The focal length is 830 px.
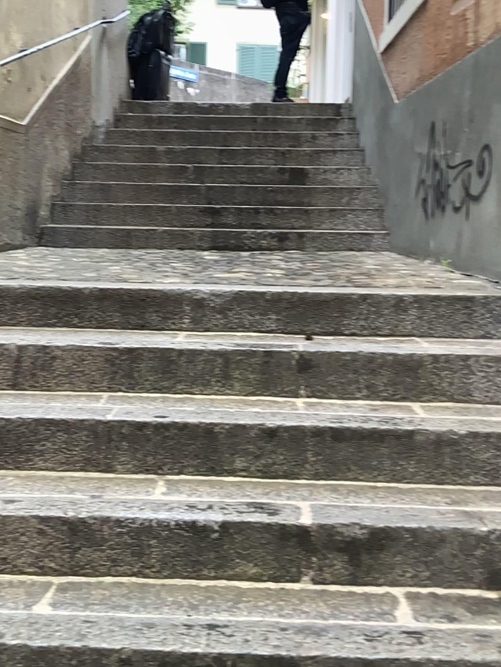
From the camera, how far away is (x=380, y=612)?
6.29 ft

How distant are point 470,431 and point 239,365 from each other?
720mm

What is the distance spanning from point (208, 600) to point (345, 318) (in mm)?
1200

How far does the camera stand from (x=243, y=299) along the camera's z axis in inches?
116

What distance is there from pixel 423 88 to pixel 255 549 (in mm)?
2793

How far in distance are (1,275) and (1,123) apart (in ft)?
6.09

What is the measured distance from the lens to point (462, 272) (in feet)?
11.5

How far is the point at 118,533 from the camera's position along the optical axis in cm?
207

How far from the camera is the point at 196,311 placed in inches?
113

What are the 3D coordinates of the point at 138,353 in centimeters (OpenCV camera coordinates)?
(-36, 6, 263)

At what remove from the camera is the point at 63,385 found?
2566mm

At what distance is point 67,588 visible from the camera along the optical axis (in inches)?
77.7

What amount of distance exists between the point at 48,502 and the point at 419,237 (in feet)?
8.92

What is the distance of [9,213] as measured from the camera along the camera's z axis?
4.73 metres

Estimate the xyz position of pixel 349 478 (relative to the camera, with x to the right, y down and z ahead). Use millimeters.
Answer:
(265, 391, 2272)

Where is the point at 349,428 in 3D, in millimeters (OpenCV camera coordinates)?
(279, 268, 2383)

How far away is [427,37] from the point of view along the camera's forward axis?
13.2ft
